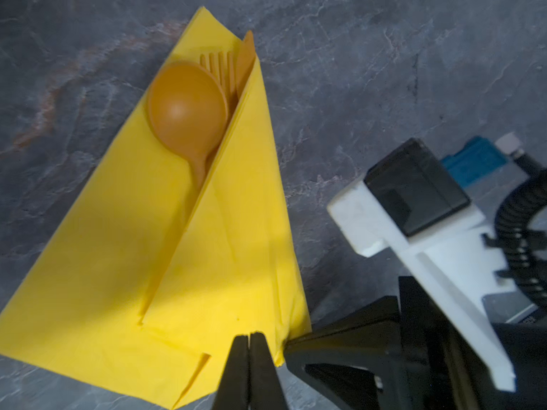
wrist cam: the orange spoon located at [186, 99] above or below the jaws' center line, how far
Up 8.0 cm
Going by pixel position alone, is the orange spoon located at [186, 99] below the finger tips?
No
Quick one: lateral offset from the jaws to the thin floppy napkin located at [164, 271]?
Left 4.5 cm
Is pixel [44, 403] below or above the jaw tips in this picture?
Below
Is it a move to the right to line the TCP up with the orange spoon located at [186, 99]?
No
